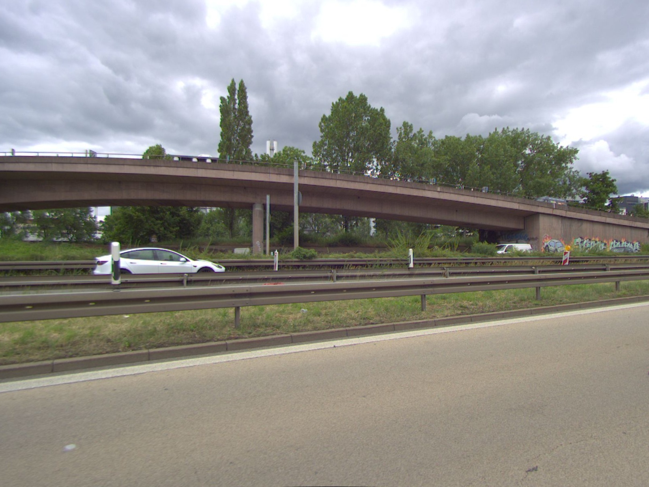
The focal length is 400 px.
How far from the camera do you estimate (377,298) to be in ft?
29.7

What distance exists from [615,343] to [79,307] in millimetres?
7815

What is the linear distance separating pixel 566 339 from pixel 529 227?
43.6m

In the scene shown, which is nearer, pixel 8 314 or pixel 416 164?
pixel 8 314

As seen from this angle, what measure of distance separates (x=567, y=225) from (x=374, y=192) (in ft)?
81.9

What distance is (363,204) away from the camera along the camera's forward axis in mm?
39258

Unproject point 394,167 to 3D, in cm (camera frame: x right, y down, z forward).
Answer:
(1038, -1090, 5952)

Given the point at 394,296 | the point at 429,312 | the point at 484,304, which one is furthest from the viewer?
the point at 394,296

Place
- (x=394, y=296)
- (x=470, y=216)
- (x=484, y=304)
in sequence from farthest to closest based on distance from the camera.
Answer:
(x=470, y=216)
(x=394, y=296)
(x=484, y=304)

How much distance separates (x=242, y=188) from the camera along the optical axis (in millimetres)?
36642

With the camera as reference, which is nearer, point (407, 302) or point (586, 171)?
point (407, 302)

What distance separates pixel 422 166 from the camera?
183ft

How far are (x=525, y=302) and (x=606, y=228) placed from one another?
50091 mm

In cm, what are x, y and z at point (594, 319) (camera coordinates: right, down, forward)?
(550, 150, 802)

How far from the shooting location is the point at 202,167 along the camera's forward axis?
111 ft

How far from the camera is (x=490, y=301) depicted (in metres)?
9.52

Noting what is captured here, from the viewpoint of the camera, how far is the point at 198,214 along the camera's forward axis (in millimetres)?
52896

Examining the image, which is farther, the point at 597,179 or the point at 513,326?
the point at 597,179

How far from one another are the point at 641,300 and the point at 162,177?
113 feet

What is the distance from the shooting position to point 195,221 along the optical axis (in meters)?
53.2

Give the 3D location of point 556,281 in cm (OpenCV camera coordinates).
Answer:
(621, 96, 1054)

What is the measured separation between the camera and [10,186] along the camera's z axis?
36.8 meters

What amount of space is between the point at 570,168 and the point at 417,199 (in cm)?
4323
